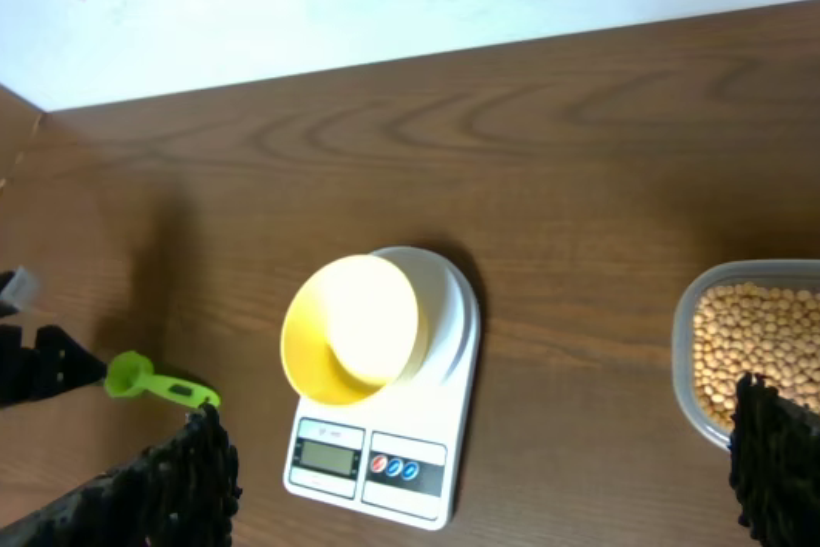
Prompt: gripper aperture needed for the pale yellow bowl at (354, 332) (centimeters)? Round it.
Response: 12

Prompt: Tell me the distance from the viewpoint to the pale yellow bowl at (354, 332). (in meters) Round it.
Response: 0.43

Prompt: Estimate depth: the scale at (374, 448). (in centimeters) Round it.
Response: 40

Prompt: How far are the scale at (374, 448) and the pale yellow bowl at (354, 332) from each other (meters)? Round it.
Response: 0.10

